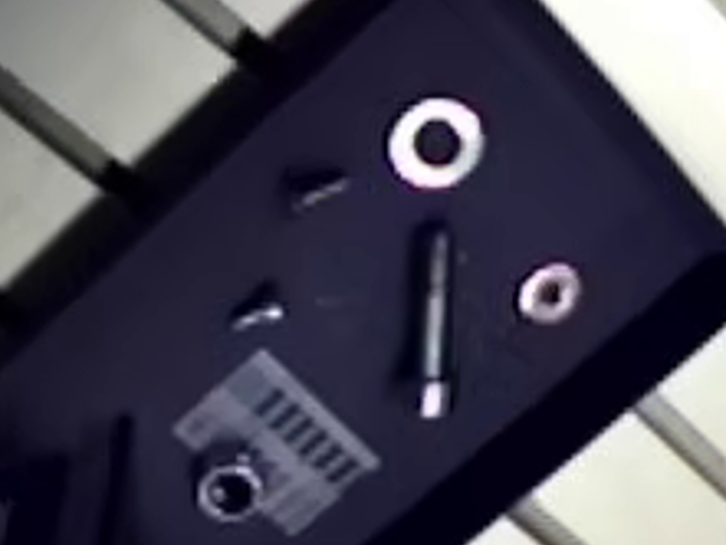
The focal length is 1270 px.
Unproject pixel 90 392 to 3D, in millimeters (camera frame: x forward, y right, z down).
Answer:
(344, -76, 33)

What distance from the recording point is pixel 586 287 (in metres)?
0.35

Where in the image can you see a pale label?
(287, 431)

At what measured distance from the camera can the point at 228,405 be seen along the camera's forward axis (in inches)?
13.82

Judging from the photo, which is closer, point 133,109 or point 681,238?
point 133,109

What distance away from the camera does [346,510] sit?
0.37m

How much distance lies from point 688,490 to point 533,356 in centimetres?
7.6

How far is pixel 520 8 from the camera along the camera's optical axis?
12.59 inches

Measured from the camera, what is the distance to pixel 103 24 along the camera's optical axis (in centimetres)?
31.8

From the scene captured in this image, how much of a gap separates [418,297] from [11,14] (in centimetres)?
13.3

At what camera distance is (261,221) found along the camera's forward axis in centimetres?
33.4

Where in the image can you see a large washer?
(438, 142)

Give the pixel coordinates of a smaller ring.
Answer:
(546, 280)

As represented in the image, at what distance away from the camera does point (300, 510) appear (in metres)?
0.36

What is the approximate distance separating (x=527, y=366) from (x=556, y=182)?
5.4 cm

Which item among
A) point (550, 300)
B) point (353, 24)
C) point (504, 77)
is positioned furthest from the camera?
point (550, 300)

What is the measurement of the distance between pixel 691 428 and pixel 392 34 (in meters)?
0.15

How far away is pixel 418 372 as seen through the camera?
344mm

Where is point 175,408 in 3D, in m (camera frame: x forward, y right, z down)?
(0.349, -0.052, 0.038)

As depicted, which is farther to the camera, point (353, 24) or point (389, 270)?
point (389, 270)
